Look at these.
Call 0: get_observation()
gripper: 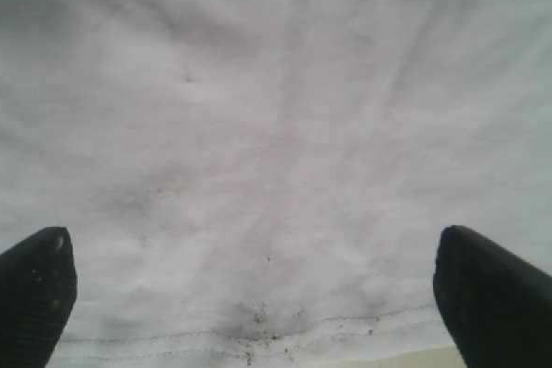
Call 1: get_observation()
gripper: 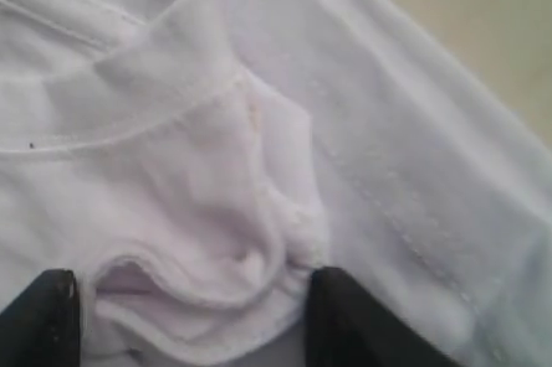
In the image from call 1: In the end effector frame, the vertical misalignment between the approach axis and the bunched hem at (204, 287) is 0.3 in up.
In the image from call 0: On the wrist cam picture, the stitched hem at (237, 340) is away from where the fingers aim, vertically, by 2.5 in down.
